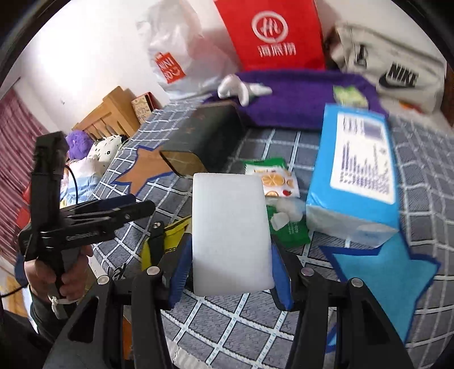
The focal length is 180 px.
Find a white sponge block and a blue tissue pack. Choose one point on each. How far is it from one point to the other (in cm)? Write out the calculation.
White sponge block: at (231, 236), depth ≈ 10.1 cm
Blue tissue pack: at (361, 170), depth ≈ 12.2 cm
Difference in the image plane ≈ 12.4 cm
Depth difference = 12.2 − 10.1 = 2.1 cm
Total distance = √(difference in the image plane² + depth difference²) = √(12.4² + 2.1²) = 12.6 cm
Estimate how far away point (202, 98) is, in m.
0.433
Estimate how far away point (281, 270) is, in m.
0.081
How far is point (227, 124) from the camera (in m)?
0.240
